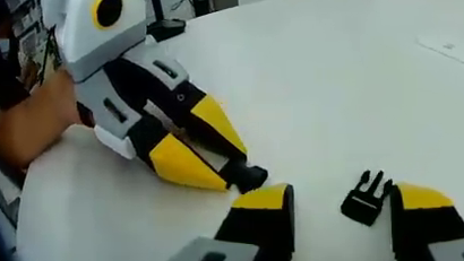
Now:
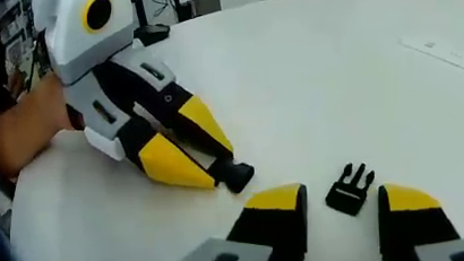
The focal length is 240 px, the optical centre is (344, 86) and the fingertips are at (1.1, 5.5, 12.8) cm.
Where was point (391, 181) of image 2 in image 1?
[406, 181]
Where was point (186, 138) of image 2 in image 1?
[198, 138]
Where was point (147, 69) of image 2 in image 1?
[160, 67]
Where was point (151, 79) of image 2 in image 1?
[163, 77]
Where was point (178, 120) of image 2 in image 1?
[190, 120]
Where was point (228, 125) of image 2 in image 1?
[241, 126]
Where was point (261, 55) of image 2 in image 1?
[281, 53]
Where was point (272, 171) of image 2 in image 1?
[287, 174]
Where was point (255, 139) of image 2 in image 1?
[271, 140]
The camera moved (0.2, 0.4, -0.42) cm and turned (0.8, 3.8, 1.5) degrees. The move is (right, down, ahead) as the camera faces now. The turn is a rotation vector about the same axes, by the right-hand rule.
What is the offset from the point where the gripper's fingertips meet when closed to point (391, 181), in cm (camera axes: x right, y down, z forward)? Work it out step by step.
In image 1: (406, 181)
Lens distortion: small
Without the rotation = (406, 181) rotated by (-0.8, -3.8, -1.5) degrees = (392, 182)
Disparity in x = 392 - 391 = 1 px, too small to triangulate
Depth by eye ≈ 13.3 cm
Right of the camera ≈ 2.8 cm
Down from the camera ≈ 5.7 cm
Offset = (right, down, depth) - fingertips = (2.8, 5.7, 13.3) - (1.1, 5.5, 12.8) = (1.7, 0.2, 0.5) cm
Between the fingers? maybe
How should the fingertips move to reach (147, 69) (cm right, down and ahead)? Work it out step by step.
In image 1: (160, 67)
Lens distortion: too large to triangulate
Depth by eye ≈ 13.8 cm
Right of the camera ≈ -15.0 cm
Down from the camera ≈ -1.3 cm
Offset = (right, down, depth) - fingertips = (-15.0, -1.3, 13.8) - (1.1, 5.5, 12.8) = (-16.1, -6.8, 1.0) cm
Between the fingers? no
